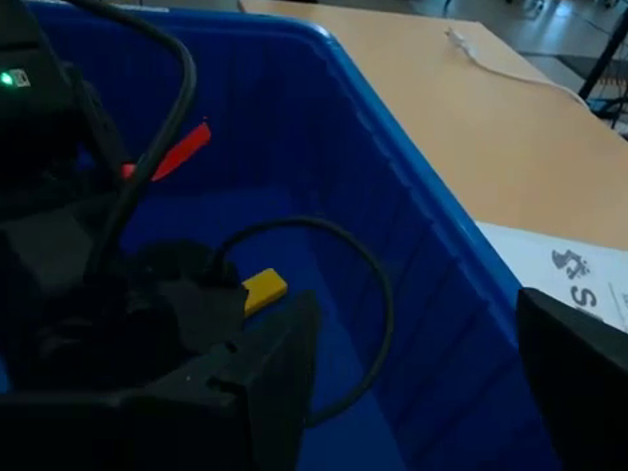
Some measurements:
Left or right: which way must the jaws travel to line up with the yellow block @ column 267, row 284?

Left.

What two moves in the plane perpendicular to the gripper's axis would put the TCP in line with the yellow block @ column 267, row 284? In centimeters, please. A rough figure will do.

Left 12 centimeters, down 14 centimeters.

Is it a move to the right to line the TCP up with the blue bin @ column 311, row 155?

Nope.

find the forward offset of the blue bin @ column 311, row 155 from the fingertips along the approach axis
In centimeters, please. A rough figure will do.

Approx. 36 centimeters.

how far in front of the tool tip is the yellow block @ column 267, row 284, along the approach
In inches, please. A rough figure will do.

Approx. 11 inches.

